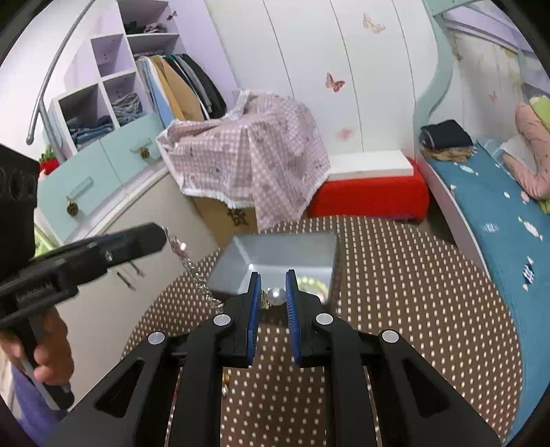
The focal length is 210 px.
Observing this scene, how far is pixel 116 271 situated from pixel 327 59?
5.077ft

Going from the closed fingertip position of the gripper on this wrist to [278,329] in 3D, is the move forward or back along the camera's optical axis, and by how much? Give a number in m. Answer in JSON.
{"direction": "forward", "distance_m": 0.108}

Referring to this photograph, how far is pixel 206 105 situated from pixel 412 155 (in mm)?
1413

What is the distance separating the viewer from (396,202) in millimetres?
1084

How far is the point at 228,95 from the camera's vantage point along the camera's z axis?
120.9cm

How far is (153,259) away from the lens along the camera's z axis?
80.0cm

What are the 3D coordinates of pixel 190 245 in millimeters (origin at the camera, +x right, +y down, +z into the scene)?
(-406, 82, 1026)

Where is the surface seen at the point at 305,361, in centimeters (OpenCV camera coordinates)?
(1.2, 4.7, 6.5)

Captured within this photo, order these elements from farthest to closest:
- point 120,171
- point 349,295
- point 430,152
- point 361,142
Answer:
point 361,142 → point 430,152 → point 120,171 → point 349,295

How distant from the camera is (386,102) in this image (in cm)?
103.4

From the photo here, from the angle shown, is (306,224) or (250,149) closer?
(306,224)

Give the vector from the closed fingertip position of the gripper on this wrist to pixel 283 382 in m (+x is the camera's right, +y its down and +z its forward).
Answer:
(0.012, 0.125, 0.053)

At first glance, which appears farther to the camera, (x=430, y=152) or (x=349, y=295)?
(x=430, y=152)

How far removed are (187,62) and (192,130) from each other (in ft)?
1.901

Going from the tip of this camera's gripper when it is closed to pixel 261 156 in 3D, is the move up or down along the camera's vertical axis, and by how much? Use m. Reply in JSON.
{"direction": "up", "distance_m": 0.298}

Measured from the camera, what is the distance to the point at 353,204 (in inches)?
46.25

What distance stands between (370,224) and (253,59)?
1.356m

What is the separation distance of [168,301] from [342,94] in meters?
1.399

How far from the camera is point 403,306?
7.96 inches

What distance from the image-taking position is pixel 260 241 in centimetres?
28.5

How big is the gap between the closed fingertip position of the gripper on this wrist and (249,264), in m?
0.202

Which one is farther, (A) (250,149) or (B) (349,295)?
(A) (250,149)

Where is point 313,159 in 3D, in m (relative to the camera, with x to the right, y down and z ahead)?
(0.246, -0.404, 1.164)

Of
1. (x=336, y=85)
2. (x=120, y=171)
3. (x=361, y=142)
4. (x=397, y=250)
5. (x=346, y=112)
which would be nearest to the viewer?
(x=397, y=250)

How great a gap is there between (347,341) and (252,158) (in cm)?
72.6

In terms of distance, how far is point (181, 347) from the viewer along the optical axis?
63 mm

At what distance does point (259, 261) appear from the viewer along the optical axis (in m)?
0.318
